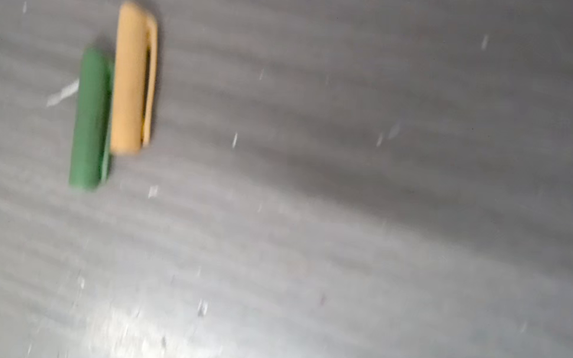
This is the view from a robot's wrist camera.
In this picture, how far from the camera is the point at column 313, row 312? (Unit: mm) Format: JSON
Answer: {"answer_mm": 171}
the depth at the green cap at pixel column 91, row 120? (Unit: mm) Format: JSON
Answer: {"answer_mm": 157}
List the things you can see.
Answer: two pen caps, grey scratched surface
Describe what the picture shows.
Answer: A green pen cap and a tan pen cap lie side by side on a grey, scratched surface with light shining on it.
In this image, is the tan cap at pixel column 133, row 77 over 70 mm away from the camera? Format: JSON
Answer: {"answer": true}
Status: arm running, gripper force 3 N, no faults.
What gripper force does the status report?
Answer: 3 N
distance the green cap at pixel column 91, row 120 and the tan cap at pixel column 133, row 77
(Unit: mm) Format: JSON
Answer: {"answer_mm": 25}
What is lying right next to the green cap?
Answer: a tan cap
